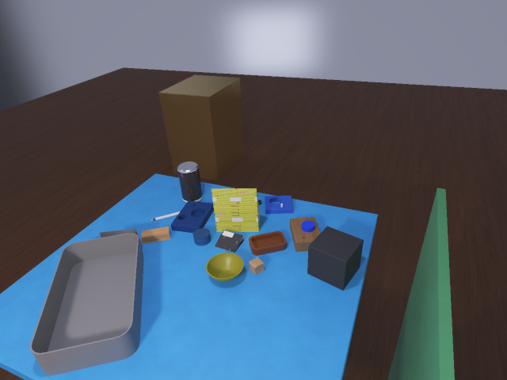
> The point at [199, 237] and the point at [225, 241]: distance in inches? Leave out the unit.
2.8
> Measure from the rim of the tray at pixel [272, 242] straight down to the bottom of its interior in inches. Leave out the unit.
0.5
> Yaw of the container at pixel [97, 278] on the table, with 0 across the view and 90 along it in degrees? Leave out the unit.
77
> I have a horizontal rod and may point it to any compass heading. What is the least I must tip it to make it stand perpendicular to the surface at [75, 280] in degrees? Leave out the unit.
90
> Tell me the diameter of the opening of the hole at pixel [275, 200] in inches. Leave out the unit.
1.5
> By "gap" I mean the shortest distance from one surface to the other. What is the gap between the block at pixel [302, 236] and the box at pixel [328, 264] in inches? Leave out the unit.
0.5
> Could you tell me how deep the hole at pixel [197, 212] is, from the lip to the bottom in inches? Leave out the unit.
0.5
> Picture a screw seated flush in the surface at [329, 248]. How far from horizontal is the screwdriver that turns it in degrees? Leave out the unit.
89
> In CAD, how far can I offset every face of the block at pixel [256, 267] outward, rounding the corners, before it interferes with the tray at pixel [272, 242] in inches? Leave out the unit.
1.3
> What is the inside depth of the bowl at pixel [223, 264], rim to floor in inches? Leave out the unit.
1.3
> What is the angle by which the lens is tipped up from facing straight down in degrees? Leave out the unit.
58
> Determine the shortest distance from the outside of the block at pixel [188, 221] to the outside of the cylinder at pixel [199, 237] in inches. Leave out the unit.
0.3
